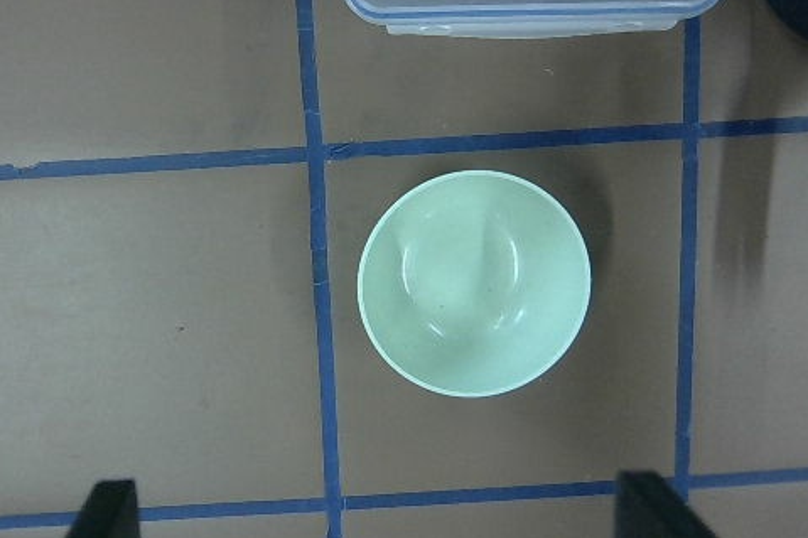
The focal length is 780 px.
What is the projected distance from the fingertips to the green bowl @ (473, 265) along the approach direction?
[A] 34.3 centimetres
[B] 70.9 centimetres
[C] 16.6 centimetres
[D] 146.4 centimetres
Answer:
A
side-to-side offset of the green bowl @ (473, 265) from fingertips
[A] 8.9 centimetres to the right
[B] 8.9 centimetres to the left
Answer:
A
